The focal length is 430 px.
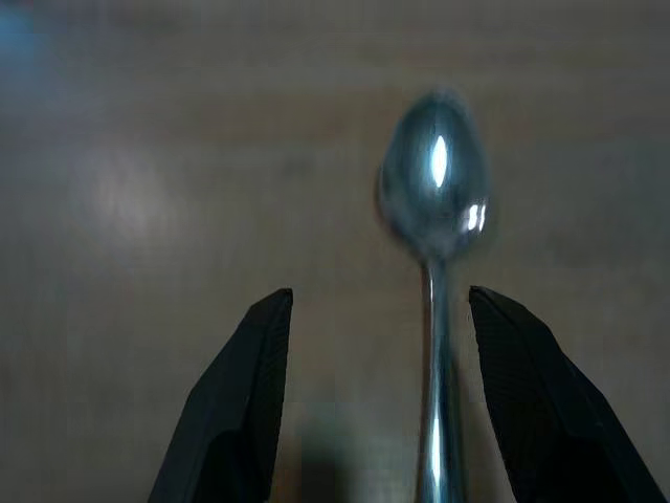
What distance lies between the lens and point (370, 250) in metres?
0.137

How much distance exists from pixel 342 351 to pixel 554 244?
0.078m

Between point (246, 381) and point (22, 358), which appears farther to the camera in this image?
point (22, 358)

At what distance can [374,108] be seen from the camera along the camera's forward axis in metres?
0.167

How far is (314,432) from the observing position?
0.108 meters

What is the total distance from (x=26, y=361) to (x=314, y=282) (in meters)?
0.081

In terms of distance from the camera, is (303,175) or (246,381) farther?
(303,175)

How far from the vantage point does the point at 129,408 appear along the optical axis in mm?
109

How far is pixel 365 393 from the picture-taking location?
11.3 centimetres

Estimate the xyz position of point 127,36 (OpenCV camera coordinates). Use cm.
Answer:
(-9.5, -9.6, 19.3)

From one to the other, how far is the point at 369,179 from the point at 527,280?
0.201ft

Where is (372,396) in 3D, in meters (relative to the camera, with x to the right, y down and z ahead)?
(0.010, 0.040, 0.113)

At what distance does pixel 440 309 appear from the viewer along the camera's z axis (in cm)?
12.6

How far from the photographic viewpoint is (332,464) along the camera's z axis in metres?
0.105

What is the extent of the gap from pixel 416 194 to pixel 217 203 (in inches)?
2.64

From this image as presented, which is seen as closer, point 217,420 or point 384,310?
point 217,420

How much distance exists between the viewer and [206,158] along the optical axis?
15.2 cm

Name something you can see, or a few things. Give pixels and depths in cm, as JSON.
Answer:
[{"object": "shiny metal spoon", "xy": [434, 200], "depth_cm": 14.0}]
